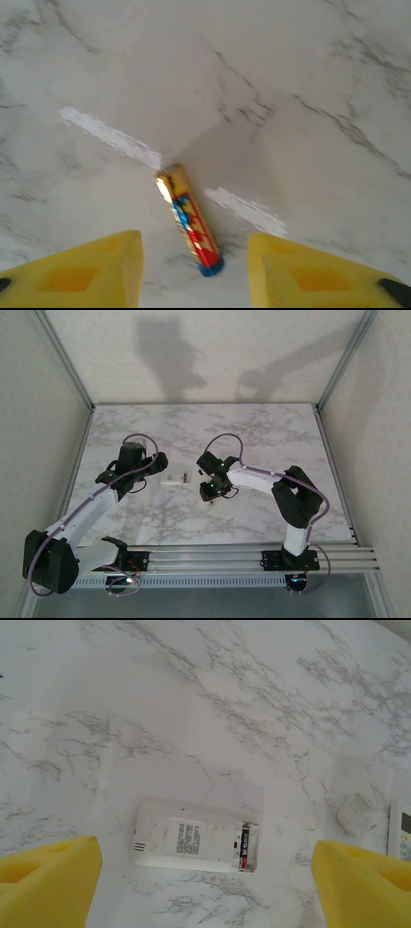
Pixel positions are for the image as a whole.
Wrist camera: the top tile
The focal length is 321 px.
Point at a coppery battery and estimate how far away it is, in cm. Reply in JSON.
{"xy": [191, 220], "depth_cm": 11.0}
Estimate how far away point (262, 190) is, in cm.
11.1
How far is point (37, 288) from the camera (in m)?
0.06
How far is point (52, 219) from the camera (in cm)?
13.4
